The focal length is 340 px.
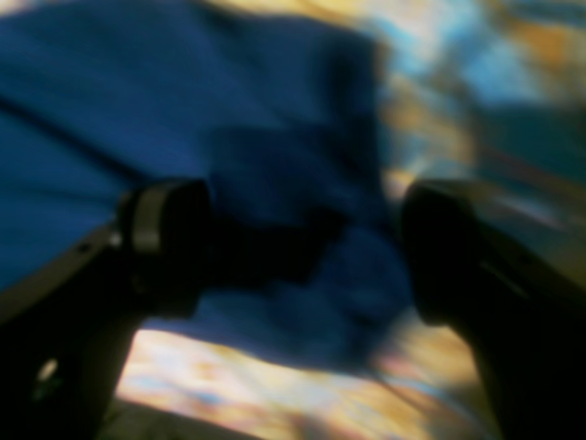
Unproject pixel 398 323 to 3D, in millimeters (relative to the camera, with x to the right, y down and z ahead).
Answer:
(43, 42, 135)

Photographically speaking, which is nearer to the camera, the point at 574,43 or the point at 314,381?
the point at 574,43

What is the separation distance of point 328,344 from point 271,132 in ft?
0.312

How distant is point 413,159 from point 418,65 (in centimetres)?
2.8

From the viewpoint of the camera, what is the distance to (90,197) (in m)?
0.155

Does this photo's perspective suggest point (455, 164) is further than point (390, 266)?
No

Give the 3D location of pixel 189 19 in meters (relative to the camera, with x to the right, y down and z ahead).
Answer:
(-0.035, -0.067, 0.112)

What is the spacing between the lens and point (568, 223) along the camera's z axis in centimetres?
10.2

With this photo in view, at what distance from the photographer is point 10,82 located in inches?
5.58

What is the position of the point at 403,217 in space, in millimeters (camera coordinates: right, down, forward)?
(39, -1, 117)

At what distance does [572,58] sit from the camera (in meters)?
0.087

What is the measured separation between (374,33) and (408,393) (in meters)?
0.144

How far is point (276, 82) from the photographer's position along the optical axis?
112 millimetres

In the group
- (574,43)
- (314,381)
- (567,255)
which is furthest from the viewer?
(314,381)

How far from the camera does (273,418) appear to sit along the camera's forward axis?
0.185m

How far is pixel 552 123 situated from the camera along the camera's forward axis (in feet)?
0.308

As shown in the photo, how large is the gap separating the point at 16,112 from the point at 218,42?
102 millimetres

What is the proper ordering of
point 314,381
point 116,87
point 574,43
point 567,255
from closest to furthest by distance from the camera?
point 574,43 → point 567,255 → point 116,87 → point 314,381

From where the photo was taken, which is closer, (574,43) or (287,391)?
(574,43)

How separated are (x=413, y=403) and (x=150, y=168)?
0.154m

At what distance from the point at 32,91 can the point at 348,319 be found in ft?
0.536

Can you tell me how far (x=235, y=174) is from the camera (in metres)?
0.130

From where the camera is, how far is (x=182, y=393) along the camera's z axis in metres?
0.203
